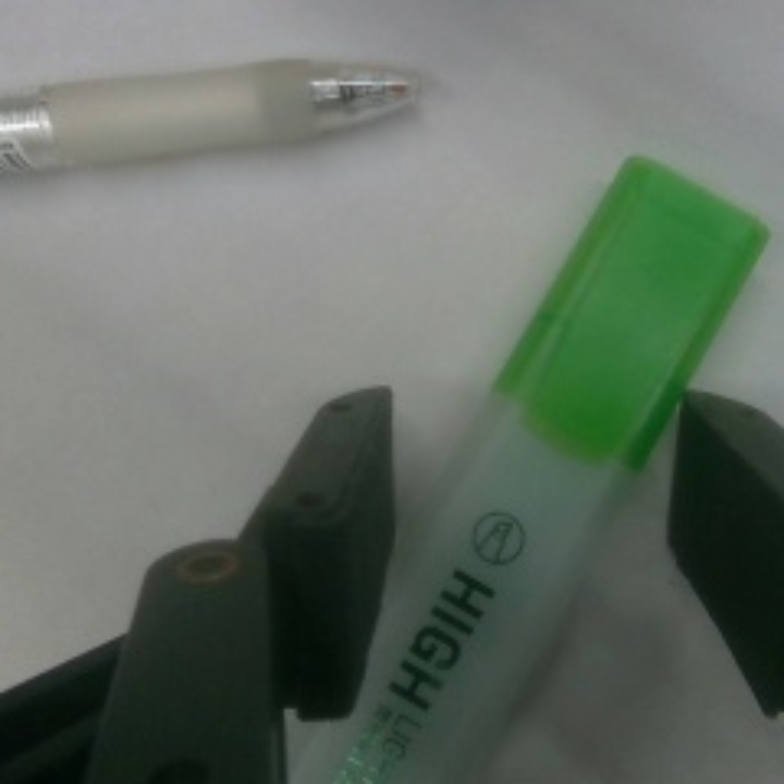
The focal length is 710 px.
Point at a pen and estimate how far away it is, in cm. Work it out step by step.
Position in the image: (135, 119)
Endpoints: (93, 84), (100, 162)
Span in pixels = √((100 − 93)² + (162 − 84)²) = 78 px
Physical span ≈ 1.1 cm
Distance = focal length × physical span ÷ span in pixels = 710 × 1.1 ÷ 78 = 10.0 cm
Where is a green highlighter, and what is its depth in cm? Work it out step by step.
Position in the image: (651, 282)
Endpoints: (455, 460), (593, 535)
Span in pixels = √((593 − 455)² + (535 − 460)²) = 157 px
Physical span ≈ 2.1 cm
Distance = focal length × physical span ÷ span in pixels = 710 × 2.1 ÷ 157 = 9.5 cm
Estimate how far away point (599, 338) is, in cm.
9.5
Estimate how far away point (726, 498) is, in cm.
7.9
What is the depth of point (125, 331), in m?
0.110
